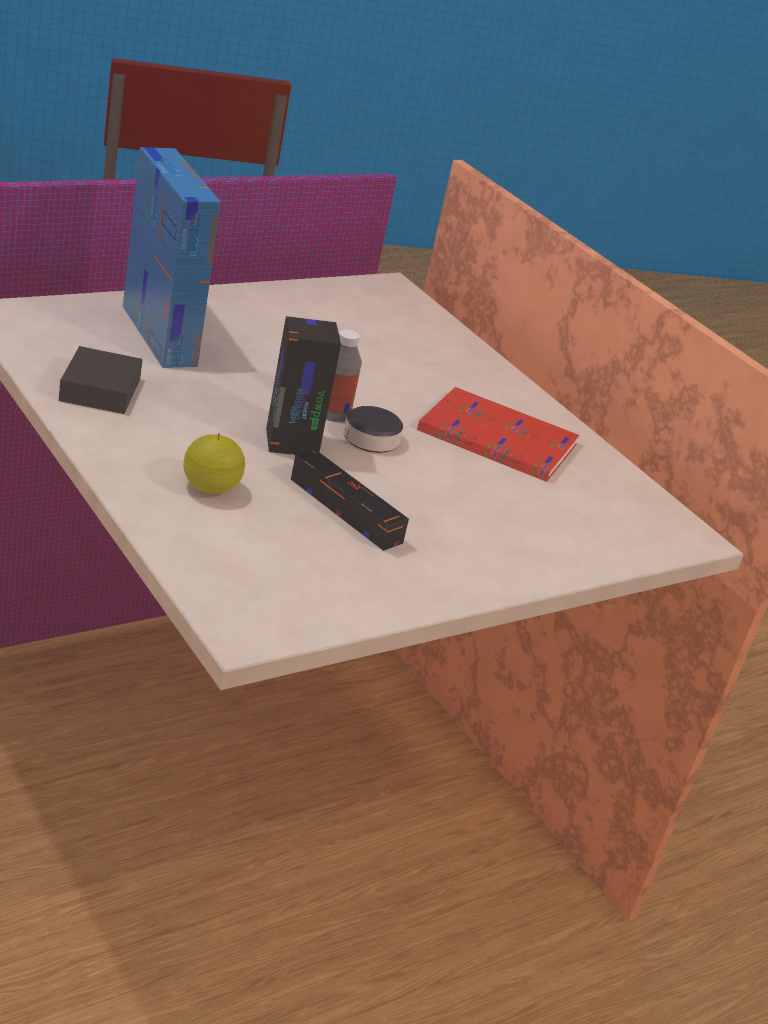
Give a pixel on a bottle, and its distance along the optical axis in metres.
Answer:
(345, 377), 2.129 metres

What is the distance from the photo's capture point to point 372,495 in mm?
1932

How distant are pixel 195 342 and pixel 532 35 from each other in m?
2.87

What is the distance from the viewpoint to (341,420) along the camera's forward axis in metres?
2.17

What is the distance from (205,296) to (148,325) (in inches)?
5.16

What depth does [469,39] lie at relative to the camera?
4619mm

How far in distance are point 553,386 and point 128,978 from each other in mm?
1192

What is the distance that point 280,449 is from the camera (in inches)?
80.89

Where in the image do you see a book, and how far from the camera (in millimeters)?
[499, 433], 2204 millimeters

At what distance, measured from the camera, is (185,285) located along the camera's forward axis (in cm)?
213.9

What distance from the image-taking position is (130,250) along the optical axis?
7.522 ft

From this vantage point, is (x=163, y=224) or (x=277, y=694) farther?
(x=277, y=694)

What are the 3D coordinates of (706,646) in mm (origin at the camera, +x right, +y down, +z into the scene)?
(508, 212, 2271)

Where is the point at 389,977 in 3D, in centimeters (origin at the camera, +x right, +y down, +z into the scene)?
(0.9, 75.0, 232.4)

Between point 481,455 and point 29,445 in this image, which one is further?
point 29,445

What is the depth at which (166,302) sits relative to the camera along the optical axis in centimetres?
216.2

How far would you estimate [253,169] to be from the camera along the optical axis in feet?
15.45

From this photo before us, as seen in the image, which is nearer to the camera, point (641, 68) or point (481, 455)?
point (481, 455)

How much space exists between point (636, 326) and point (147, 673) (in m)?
1.19
